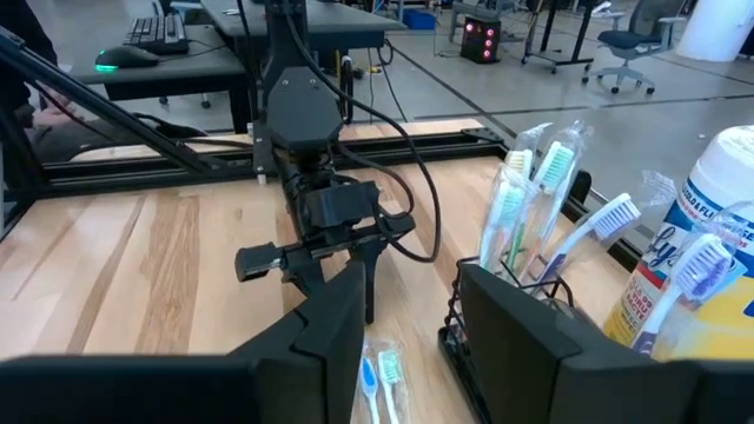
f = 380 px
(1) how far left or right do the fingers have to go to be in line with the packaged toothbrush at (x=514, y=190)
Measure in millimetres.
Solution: 68 millimetres right.
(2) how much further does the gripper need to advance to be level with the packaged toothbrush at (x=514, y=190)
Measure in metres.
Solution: 0.115 metres.
